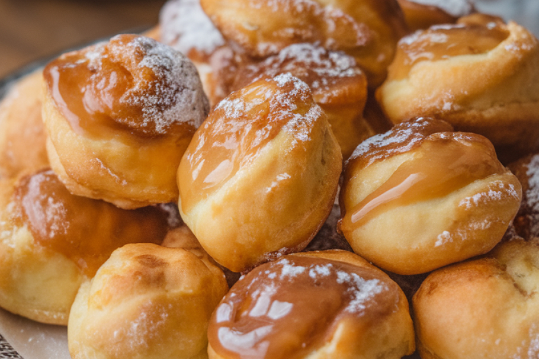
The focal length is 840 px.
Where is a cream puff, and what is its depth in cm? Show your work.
Pixel: (121, 119)
Edge pixels: (106, 201), (137, 35)
Size in the image = sqrt((137 - 106)^2 + (201 - 35)^2) = 169 px
True size ≈ 4.3 cm
Depth = focal length * true size / size in the image = 840 * 4.3 / 169 = 21.4 cm
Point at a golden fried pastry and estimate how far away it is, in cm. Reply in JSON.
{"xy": [45, 242], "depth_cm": 22.0}
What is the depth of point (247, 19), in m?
0.24
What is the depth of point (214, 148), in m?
0.20
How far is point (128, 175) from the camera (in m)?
0.21
